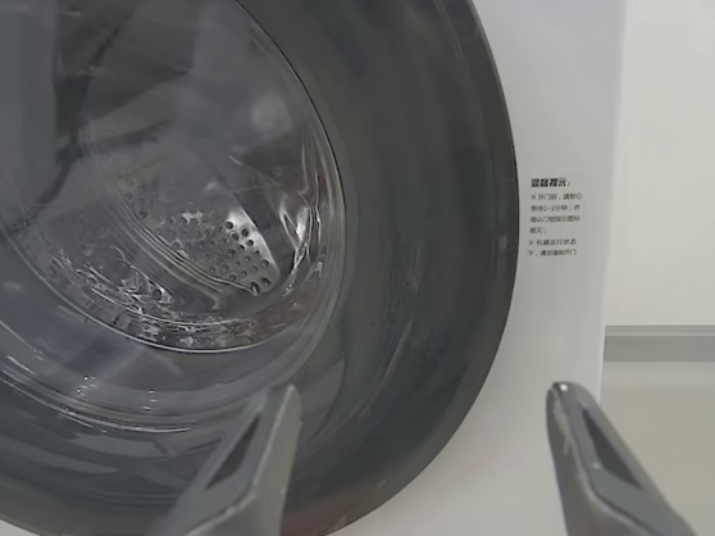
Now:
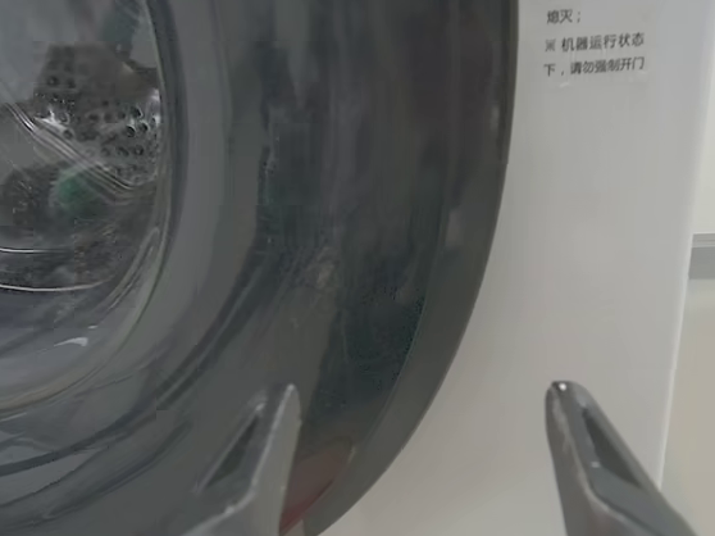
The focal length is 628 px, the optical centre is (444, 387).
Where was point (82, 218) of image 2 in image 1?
[244, 307]
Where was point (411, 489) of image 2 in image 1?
[437, 485]
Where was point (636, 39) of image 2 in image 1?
[572, 241]
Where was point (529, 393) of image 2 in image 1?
[514, 423]
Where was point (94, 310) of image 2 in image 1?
[253, 364]
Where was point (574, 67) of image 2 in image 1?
[542, 252]
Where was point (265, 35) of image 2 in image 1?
[393, 233]
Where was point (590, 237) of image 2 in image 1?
[549, 335]
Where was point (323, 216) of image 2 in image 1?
[410, 319]
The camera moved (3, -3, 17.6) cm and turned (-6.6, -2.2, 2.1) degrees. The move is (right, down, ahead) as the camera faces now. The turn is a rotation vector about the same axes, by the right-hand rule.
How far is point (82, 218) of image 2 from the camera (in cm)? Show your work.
Same point in image 1: (244, 307)
Lens distortion: small
Corrected for the turn = (244, 307) rotated by (6.6, 2.2, -2.1) degrees = (262, 241)
Disparity in x = 262 − 82 = 180 px
Pixels from centre = 262 − 444 = -182 px
Depth = (focal length × move right − pixels from centre × move ahead) ÷ disparity = (628 × 3 − (-182) × 17.6) ÷ 180 = (1884 − (-3203.2)) ÷ 180 = 5087.2 ÷ 180 = 28.3 cm
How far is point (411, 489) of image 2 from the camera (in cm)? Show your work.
Same point in image 1: (437, 485)
Lens distortion: small
Corrected for the turn = (437, 485) rotated by (6.6, 2.2, -2.1) degrees = (463, 412)
Disparity in y = 412 − 489 = -77 px
Pixels from centre = 412 − 387 = 25 px
Depth = (focal length × move down − pixels from centre × move ahead) ÷ disparity = (628 × (-3) − 25 × 17.6) ÷ (-77) = (-1884 − 440) ÷ (-77) = -2324 ÷ (-77) = 30.2 cm
